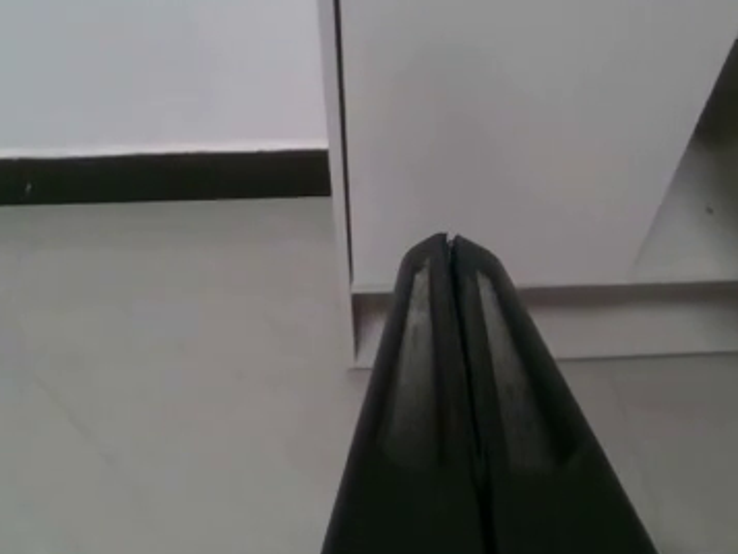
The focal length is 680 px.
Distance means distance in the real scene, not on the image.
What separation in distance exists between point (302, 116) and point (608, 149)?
368 mm

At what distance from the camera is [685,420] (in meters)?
0.646

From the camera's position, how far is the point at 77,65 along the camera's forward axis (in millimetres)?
676

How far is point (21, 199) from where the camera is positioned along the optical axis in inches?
30.61

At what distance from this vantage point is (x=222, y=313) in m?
0.712

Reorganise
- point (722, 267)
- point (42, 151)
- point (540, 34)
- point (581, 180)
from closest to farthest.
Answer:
point (540, 34) → point (581, 180) → point (722, 267) → point (42, 151)

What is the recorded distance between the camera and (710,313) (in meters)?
0.704

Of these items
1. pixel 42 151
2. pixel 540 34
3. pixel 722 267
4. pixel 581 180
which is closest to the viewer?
pixel 540 34

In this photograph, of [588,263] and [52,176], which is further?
[52,176]

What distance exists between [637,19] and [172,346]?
514 millimetres

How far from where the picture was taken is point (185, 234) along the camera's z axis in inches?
30.31

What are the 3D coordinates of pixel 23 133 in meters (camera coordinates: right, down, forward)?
(-0.365, -0.152, 0.728)

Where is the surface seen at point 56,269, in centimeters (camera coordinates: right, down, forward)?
(-33.8, -0.8, 74.3)

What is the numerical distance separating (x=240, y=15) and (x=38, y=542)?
0.503 m

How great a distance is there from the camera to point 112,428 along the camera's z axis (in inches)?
25.08

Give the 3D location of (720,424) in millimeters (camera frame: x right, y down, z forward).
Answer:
(342, 144, 643)

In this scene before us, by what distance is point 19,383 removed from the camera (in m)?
0.664

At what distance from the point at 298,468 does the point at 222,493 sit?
0.229 ft

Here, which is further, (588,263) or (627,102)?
(588,263)

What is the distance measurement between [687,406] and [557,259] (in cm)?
24.1

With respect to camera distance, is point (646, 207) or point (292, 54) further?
point (292, 54)

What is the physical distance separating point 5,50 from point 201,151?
0.205 meters

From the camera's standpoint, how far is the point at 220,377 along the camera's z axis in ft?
2.194
